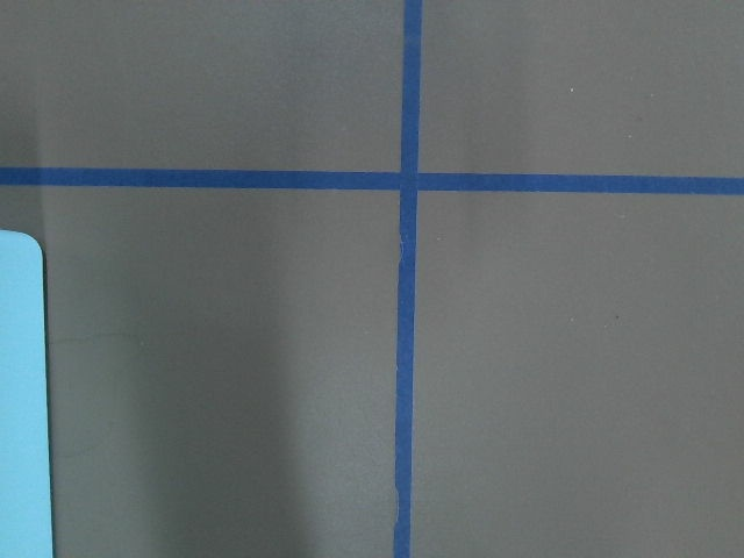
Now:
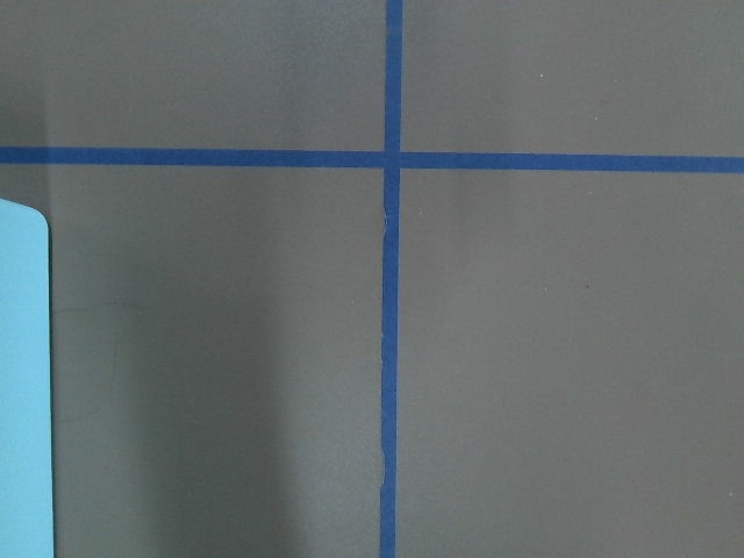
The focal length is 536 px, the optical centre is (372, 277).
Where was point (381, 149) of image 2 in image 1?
[398, 170]
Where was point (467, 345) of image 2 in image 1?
[487, 378]
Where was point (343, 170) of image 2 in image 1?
[356, 192]
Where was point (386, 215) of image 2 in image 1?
[402, 241]
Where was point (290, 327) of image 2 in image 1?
[299, 358]
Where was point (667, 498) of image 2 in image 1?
[695, 536]
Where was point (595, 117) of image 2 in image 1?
[629, 135]
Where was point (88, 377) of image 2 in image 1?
[88, 410]
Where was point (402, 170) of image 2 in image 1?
[420, 192]
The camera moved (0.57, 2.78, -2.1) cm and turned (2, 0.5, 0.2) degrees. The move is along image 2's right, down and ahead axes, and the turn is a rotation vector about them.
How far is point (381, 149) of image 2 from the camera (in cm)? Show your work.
Same point in image 1: (398, 170)
Lens distortion: small
Corrected for the turn = (398, 170) rotated by (-2, -0.5, -0.2) degrees = (393, 189)
Shift in y = 189 - 149 = 40 px
Pixels from centre = 189 - 277 = -88 px
Depth = (focal length × move down - pixels from centre × move ahead) / shift = (536 × 2.78 - (-88) × (-2.1)) / 40 = (1490.08 - 184.8) / 40 = 1305.28 / 40 = 32.6 cm
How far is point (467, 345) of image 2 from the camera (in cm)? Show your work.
Same point in image 1: (487, 378)
Lens distortion: small
Corrected for the turn = (487, 378) rotated by (-2, -0.5, -0.2) degrees = (483, 397)
Shift in y = 397 - 345 = 52 px
Pixels from centre = 397 - 277 = 120 px
Depth = (focal length × move down - pixels from centre × move ahead) / shift = (536 × 2.78 - 120 × (-2.1)) / 52 = (1490.08 - (-252)) / 52 = 1742.08 / 52 = 33.5 cm
